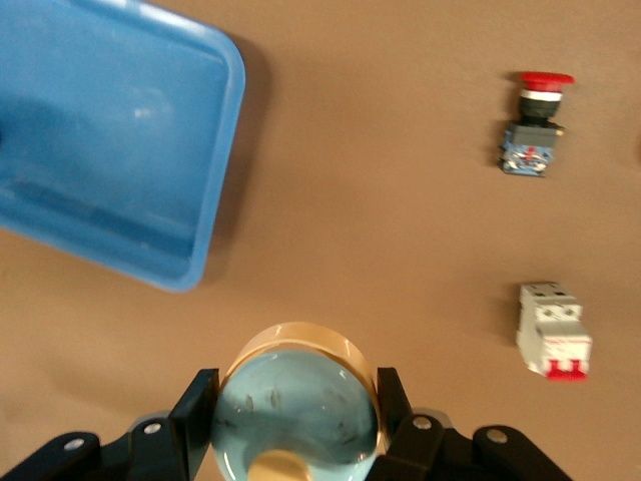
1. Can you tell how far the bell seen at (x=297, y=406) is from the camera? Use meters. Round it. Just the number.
0.12
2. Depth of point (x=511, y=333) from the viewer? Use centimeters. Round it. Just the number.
41
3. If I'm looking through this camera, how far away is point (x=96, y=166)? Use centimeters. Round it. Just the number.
41
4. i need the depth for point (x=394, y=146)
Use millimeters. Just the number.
352
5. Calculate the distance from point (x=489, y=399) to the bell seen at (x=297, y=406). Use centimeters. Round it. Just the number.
41
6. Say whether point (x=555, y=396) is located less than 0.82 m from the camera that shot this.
yes
